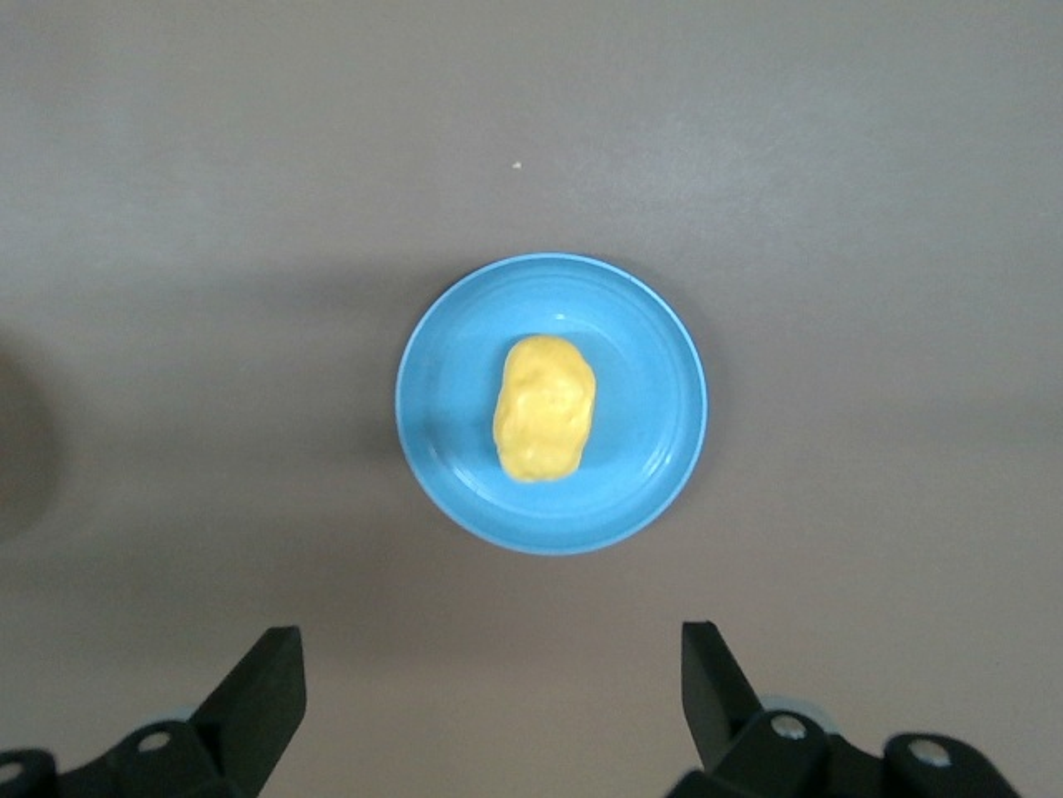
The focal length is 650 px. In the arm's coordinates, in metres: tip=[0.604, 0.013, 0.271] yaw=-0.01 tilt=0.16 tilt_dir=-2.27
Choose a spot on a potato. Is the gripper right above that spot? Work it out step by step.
Potato: at (547, 408)
Where the gripper would land: (551, 415)
Offset right in the picture ≈ -0.002 m
Offset up in the picture ≈ 0.005 m
Picture right, in the arm's axes = (cos(yaw), sin(yaw)) = (cos(-0.01), sin(-0.01)) = (1.000, -0.010)
Picture up, in the arm's axes = (-sin(yaw), cos(yaw)) = (0.010, 1.000)
Move = offset right · picture right + offset up · picture up = -0.002 · (1.000, -0.010) + 0.005 · (0.010, 1.000) = (-0.002, 0.005) m
Goal = tip + move = (0.604, 0.013) + (-0.002, 0.005) = (0.602, 0.018) m
Length of the move = √((-0.002)² + 0.005²) = 0.005 m
Lined up (within 0.02 m)? 0.005 < 0.02, so yes
